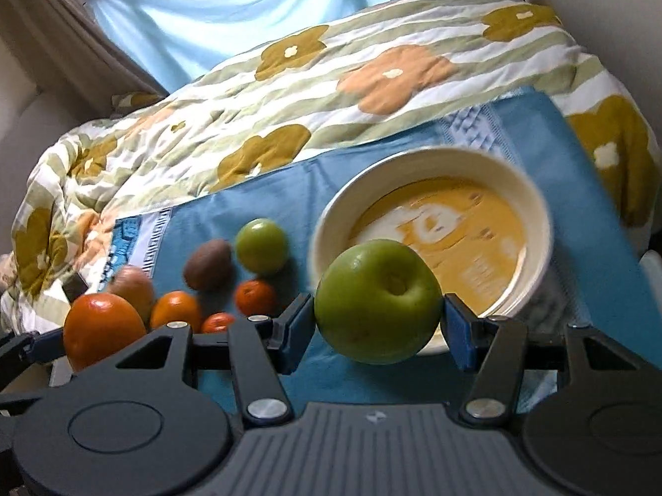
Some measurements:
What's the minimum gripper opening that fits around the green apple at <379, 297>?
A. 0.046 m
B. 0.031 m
A.
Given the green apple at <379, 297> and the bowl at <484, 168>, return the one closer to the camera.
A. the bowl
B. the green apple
B.
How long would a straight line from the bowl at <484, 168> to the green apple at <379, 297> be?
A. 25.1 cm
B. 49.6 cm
A.
